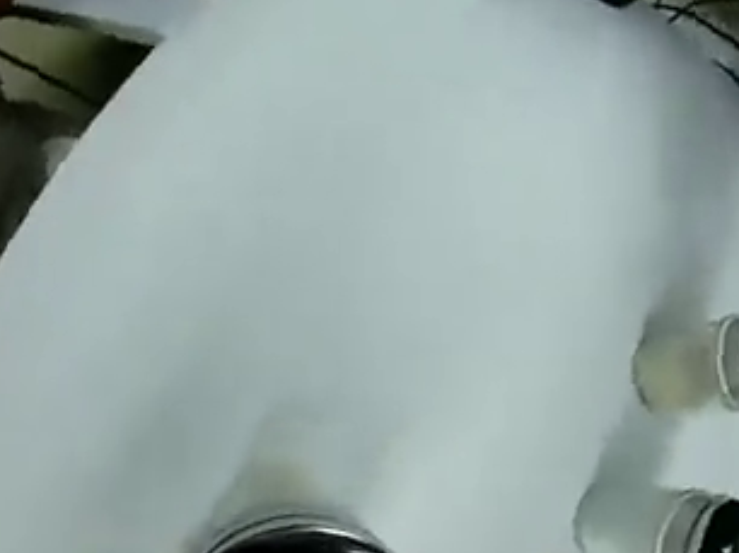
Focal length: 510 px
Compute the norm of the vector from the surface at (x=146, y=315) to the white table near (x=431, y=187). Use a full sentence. The surface at (x=146, y=315) and the white table near (x=431, y=187) sit about 15.5 centimeters from each other.
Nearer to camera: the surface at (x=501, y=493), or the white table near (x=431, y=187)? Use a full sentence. Of the two, the surface at (x=501, y=493) and the white table near (x=431, y=187), the one nearest the camera is the surface at (x=501, y=493).
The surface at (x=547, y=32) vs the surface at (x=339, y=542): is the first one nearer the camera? No
